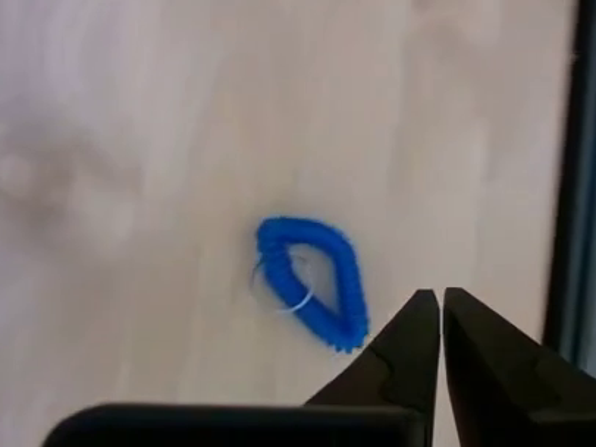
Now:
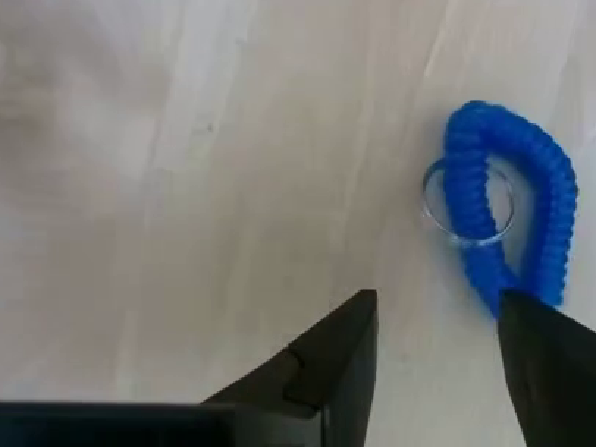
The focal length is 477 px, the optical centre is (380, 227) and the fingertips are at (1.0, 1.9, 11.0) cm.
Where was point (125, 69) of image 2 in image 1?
[114, 170]
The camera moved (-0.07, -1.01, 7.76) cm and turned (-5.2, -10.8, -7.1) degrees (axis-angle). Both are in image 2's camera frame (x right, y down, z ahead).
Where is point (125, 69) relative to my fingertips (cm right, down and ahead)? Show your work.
In image 1: (114, 170)
Lens distortion: small
Corrected for the turn = (114, 170) rotated by (5.2, 10.8, 7.1) degrees = (229, 107)
Parallax in x = 229 - 125 = 104 px
Pixels from centre = 229 - 380 = -151 px
Depth = (focal length × move right - pixels from centre × move ahead) / parallax = (477 × (-0.07) - (-151) × 7.76) / 104 = (-33.39 - (-1171.76)) / 104 = 1138.37 / 104 = 10.9 cm
Right of the camera = (x - centre x) × depth / focal length = (125 - 380) × 10.9 / 477 = -5.8 cm
Down from the camera = (y - centre y) × depth / focal length = (69 - 227) × 10.9 / 477 = -3.6 cm
From the fingertips = (right, down, depth) - fingertips = (-5.8, -3.6, 10.9) - (1.0, 1.9, 11.0) = (-6.8, -5.5, -0.1) cm
Would closing now pinch that exact spot? no
